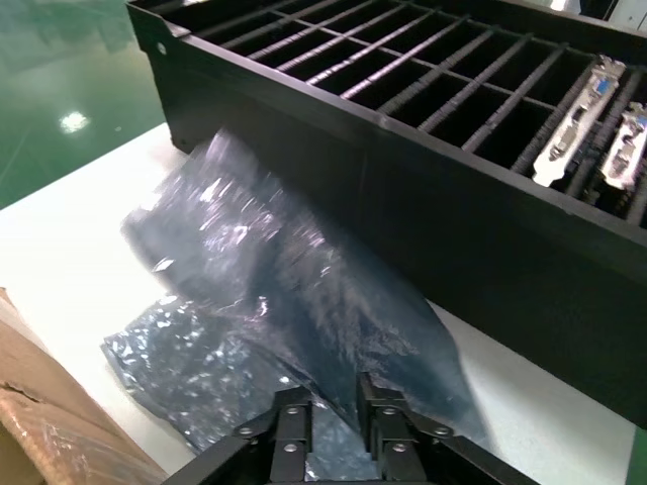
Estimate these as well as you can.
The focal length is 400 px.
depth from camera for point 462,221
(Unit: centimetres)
30.8 centimeters
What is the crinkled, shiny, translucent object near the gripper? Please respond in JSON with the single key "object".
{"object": "plastic bag"}
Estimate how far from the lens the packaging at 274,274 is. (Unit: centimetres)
35.0 centimeters
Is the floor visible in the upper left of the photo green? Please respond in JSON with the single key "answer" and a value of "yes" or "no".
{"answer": "yes"}
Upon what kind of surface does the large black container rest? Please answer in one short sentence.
It rests on a flat white surface.
